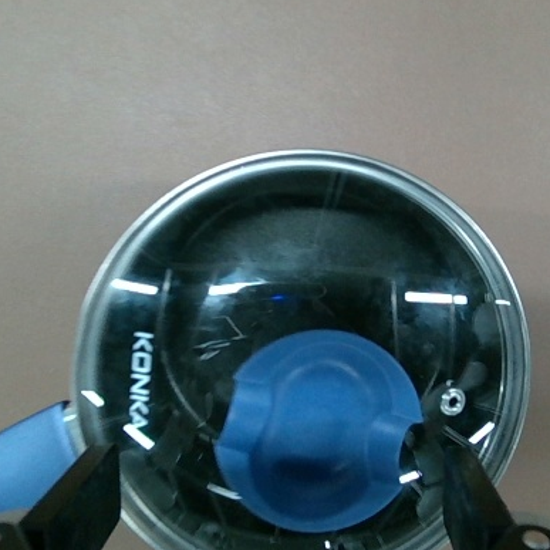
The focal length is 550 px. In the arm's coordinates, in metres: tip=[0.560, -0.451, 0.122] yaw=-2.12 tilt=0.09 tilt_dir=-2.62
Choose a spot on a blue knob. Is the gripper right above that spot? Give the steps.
Blue knob: pixel (321, 431)
Going straight down, the gripper lands at: (283, 457)
Offset right in the picture ≈ 0.011 m
Offset up in the picture ≈ 0.010 m
Picture right, in the arm's axes = (cos(yaw), sin(yaw)) = (cos(-2.12), sin(-2.12)) = (-0.522, -0.853)
Picture up, in the arm's axes = (-sin(yaw), cos(yaw)) = (0.853, -0.522)
Move = offset right · picture right + offset up · picture up = 0.011 · (-0.522, -0.853) + 0.010 · (0.853, -0.522) = (0.003, -0.015) m
Goal = tip + move = (0.560, -0.451) + (0.003, -0.015) = (0.563, -0.466) m
Distance to move = √(0.003² + (-0.015)²) = 0.015 m
Lined up (within 0.02 m)? 0.015 < 0.02, so yes
